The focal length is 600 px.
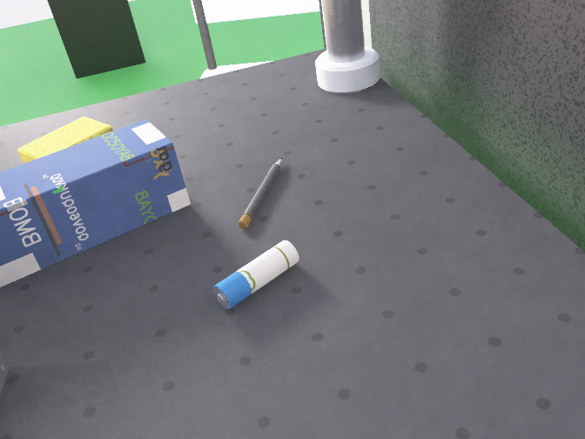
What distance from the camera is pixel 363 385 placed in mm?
383

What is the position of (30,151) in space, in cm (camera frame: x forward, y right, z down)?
(65.0, -27.8, -7.2)

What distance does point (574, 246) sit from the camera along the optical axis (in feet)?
1.506

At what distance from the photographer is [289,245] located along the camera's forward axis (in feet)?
1.571

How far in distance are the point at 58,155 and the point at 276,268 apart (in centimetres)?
24.1

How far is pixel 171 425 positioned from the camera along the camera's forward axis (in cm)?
38.0

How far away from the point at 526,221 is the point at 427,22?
0.323m

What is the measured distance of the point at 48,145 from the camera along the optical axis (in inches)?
25.86

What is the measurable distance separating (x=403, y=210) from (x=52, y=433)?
321 mm

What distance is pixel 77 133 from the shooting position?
672 millimetres

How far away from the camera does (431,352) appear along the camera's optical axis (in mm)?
396

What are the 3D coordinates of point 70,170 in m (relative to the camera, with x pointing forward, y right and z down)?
(0.532, -0.194, -0.043)

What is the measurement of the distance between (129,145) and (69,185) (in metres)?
0.069

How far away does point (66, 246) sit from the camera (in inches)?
21.18

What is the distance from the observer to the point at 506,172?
0.632m

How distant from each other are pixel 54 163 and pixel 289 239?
0.223 m

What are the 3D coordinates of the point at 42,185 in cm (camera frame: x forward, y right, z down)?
(51.7, -21.1, -2.9)
